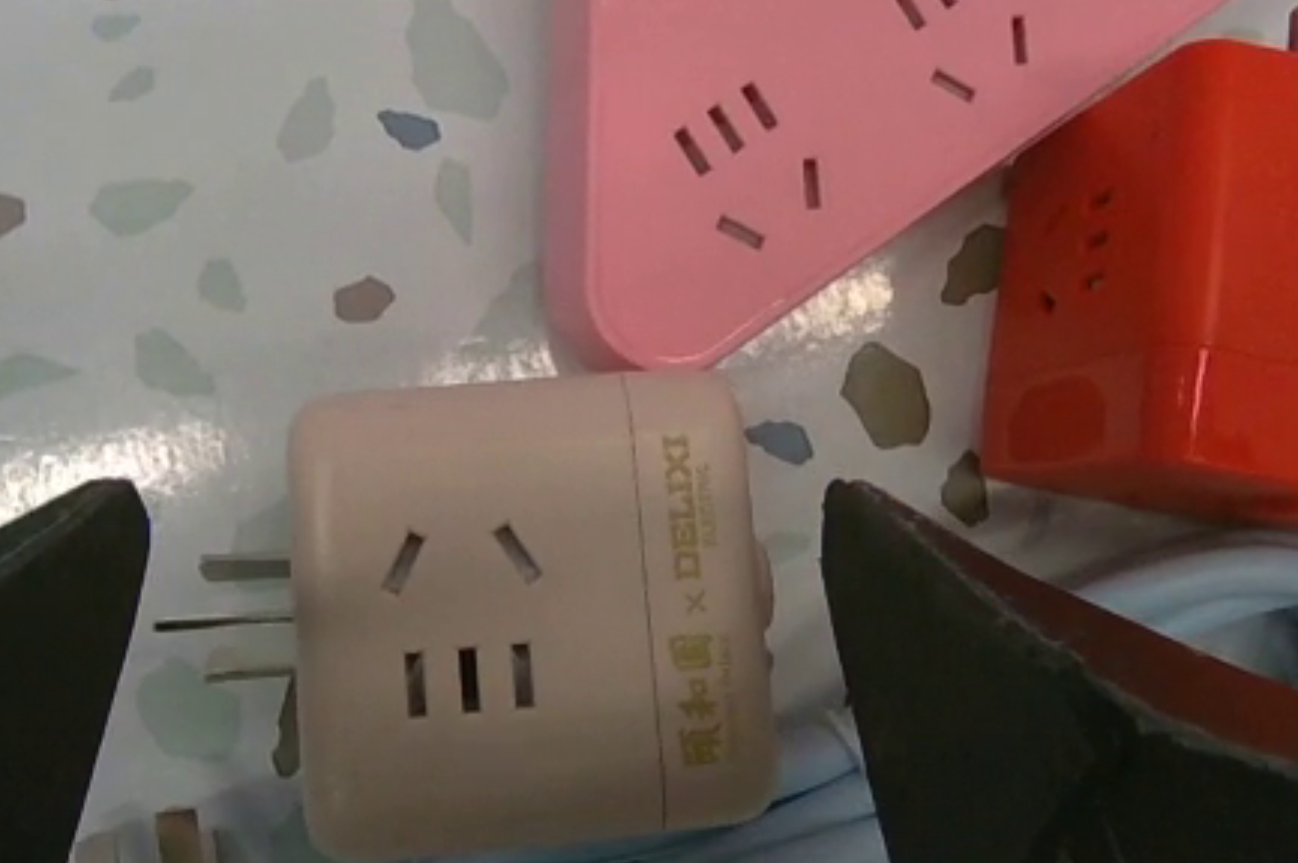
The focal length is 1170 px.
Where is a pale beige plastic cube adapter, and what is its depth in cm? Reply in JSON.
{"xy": [535, 579], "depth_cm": 14.1}
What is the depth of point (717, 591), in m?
0.14
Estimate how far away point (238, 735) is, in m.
0.19
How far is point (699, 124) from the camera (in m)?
0.17
